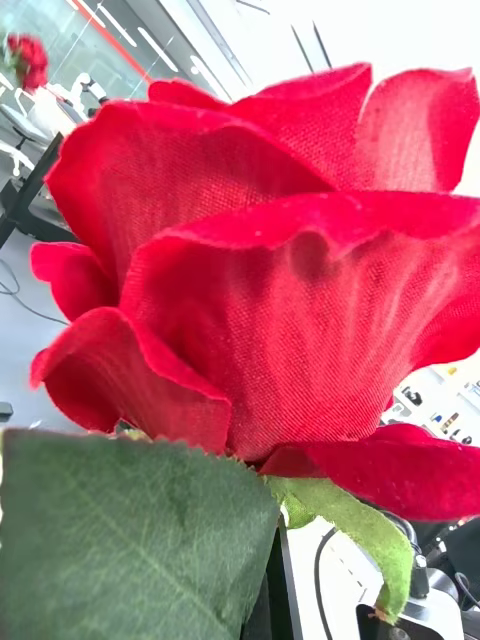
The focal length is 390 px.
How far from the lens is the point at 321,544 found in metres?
0.785

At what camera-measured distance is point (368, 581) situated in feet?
2.455

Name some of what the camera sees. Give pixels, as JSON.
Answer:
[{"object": "held red rose", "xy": [270, 270]}]

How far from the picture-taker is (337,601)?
756 mm

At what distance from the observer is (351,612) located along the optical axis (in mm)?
746

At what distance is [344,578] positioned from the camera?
2.511ft

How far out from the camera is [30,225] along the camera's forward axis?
3.100m

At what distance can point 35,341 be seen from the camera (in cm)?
207.9
